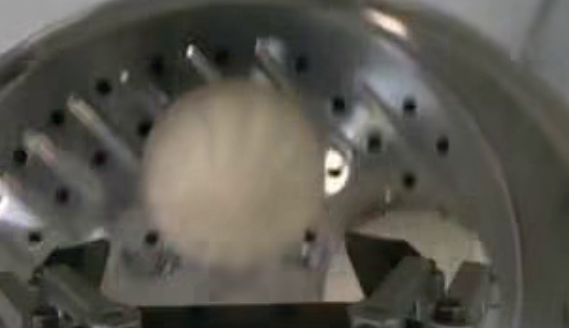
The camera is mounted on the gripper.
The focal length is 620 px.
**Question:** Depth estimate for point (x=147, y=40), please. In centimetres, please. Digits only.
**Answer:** 25.3

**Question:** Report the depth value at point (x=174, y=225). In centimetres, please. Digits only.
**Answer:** 24.4

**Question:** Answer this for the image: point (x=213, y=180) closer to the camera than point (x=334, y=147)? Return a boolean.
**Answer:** true

